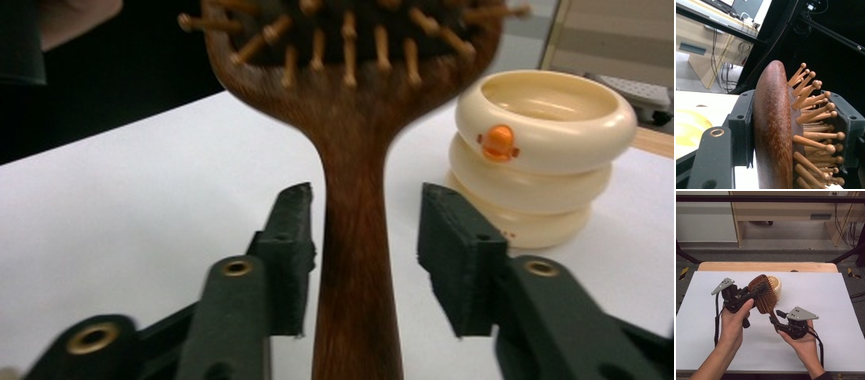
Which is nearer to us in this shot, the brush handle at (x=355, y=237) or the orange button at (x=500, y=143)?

The brush handle.

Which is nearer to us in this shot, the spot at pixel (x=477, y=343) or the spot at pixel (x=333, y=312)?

The spot at pixel (x=333, y=312).

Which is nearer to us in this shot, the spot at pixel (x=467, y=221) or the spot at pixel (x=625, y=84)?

The spot at pixel (x=467, y=221).

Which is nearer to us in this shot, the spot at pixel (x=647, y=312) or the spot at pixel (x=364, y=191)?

The spot at pixel (x=364, y=191).

